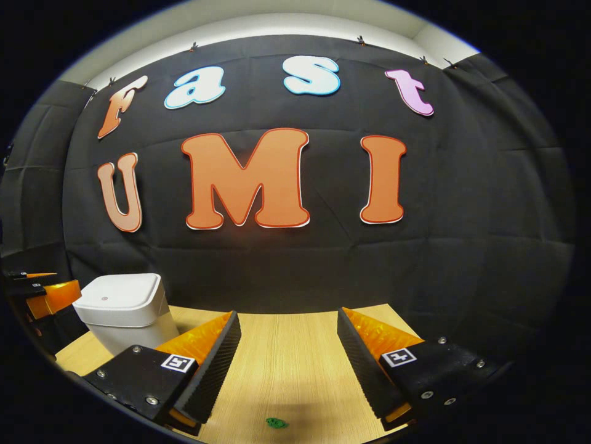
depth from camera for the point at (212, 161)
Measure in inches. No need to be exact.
Its depth is about 20 inches.
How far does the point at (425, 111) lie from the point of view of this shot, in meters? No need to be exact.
Estimated at 0.55 meters.
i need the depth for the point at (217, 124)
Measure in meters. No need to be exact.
I'd say 0.49 meters.
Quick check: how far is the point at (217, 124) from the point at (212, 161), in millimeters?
Just about 141 millimeters.
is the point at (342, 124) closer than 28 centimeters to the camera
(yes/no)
No.
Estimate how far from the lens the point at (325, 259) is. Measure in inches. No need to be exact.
Its depth is about 24 inches.
